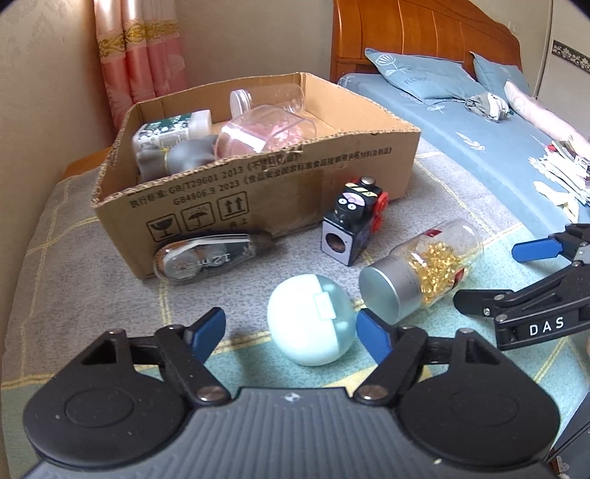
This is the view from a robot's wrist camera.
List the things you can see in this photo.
In view are a cardboard box holding several containers, a dark correction tape dispenser, a small black figure-like item, a round pale blue container, a clear container of gold-coloured pieces, black gripper parts with blue tips, a cloth-covered surface, a pink curtain and a bed with blue bedding.
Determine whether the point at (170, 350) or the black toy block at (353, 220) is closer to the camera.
The point at (170, 350).
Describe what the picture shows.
A black gripper with blue fingertips reaches toward a round pale blue container on a cloth-covered surface, with other small items and an open cardboard box nearby and a bed in the background.
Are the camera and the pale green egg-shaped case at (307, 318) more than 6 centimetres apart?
Yes.
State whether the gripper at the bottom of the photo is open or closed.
The gripper is open, with a gap between its two blue-tipped fingers.
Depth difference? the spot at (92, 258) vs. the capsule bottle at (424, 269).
~4.4 centimetres.
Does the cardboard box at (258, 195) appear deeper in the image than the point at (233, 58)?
No.
